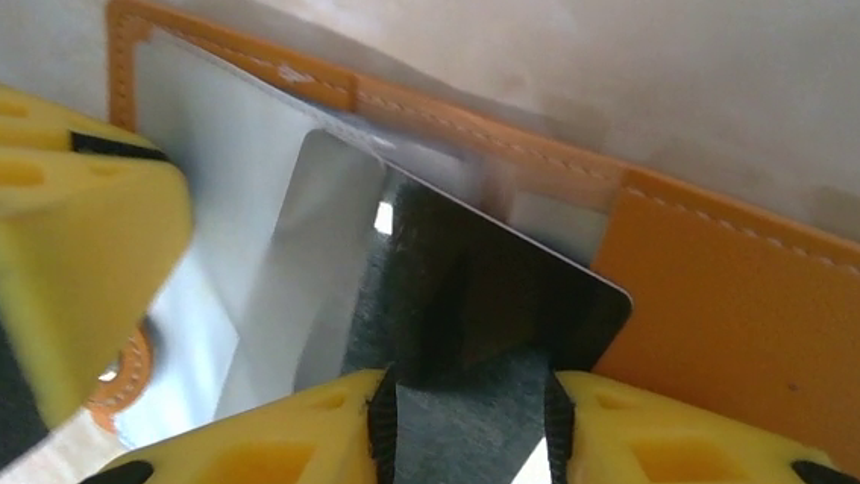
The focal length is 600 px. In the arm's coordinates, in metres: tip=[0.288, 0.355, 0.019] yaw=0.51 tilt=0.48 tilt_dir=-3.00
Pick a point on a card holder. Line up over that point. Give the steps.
Card holder: pixel (777, 325)
Spot straight below the gripper: (493, 371)
Error right in the picture ≈ 0.040 m
Error up in the picture ≈ 0.019 m
Picture right, in the arm's axes = (cos(yaw), sin(yaw)) = (cos(0.51), sin(0.51)) = (0.873, 0.488)
Picture up, in the arm's axes = (-sin(yaw), cos(yaw)) = (-0.488, 0.873)
Move = error right · picture right + error up · picture up = 0.040 · (0.873, 0.488) + 0.019 · (-0.488, 0.873) = (0.026, 0.036) m
New position = tip + move = (0.288, 0.355) + (0.026, 0.036) = (0.314, 0.391) m
Length of the move = √(0.026² + 0.036²) = 0.044 m
Already lined up (within 0.02 m)? 0.044 ≥ 0.02, so no
